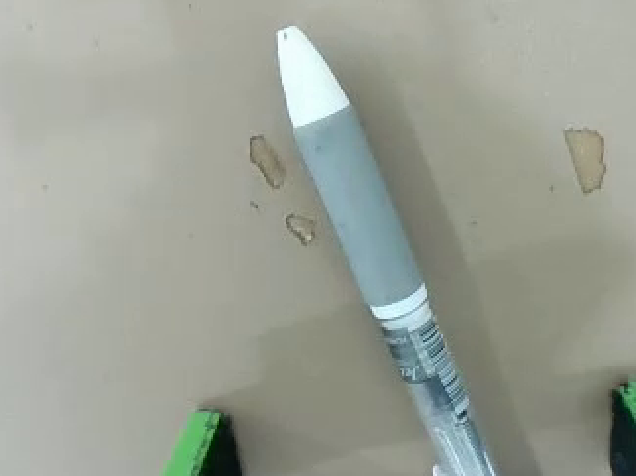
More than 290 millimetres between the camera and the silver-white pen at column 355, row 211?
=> No.
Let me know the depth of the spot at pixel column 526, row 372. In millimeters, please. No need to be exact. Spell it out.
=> One hundred thirty-seven millimetres.
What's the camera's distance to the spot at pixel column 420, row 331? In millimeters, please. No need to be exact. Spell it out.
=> One hundred twenty-seven millimetres.
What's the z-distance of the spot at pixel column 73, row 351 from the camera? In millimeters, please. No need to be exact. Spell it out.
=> One hundred forty-six millimetres.
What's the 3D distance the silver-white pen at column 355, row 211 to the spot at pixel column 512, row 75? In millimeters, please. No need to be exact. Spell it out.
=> Thirty-six millimetres.
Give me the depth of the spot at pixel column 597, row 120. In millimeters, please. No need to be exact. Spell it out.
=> One hundred nineteen millimetres.
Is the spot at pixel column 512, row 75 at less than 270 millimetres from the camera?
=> Yes.
